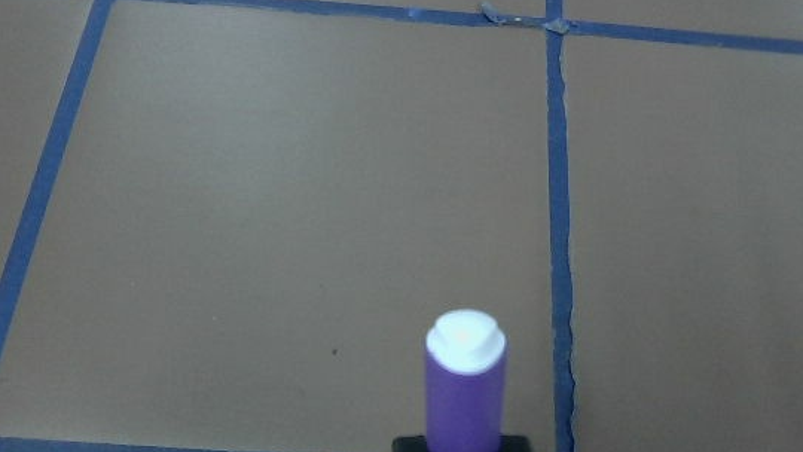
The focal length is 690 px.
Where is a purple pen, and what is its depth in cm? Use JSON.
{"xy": [464, 341], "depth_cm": 12.7}
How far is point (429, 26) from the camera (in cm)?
37.6
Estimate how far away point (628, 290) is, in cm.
31.8
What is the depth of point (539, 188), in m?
0.338
